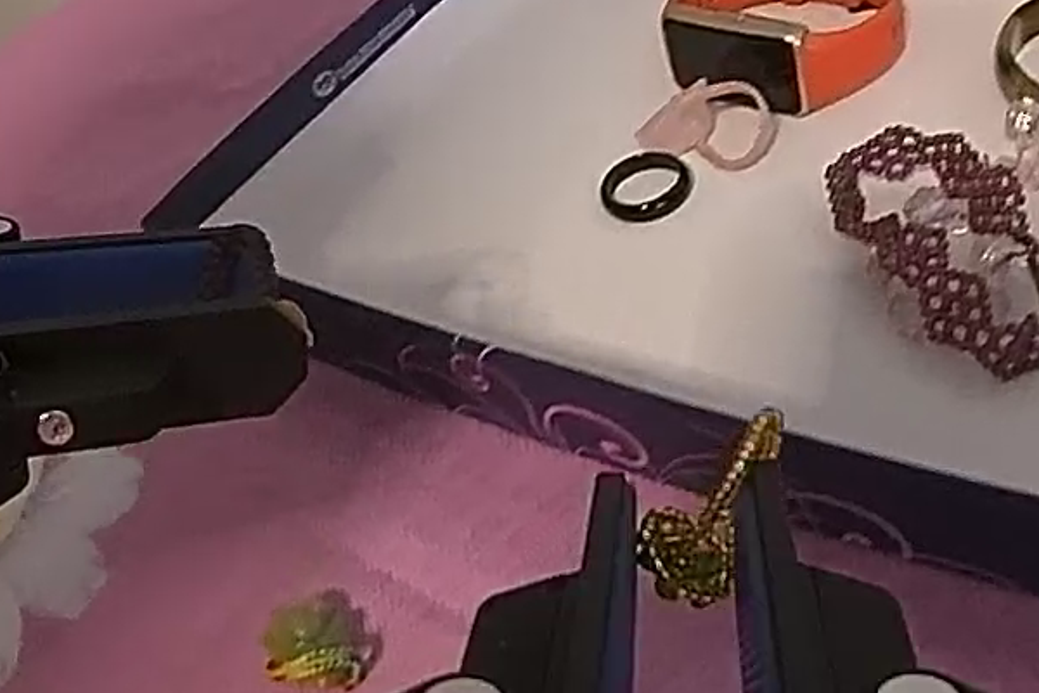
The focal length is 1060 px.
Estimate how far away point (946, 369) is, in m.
0.201
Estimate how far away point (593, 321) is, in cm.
23.3
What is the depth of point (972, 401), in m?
0.195
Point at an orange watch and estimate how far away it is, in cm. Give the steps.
Pixel: (714, 25)
Edge pixels: (663, 39), (904, 16)
Apparent size = sqrt((904 - 663)^2 + (39 - 16)^2) = 242 px
True size ≈ 6.3 cm
Distance from the camera = focal length * true size / apparent size = 1060 * 6.3 / 242 = 27.6 cm
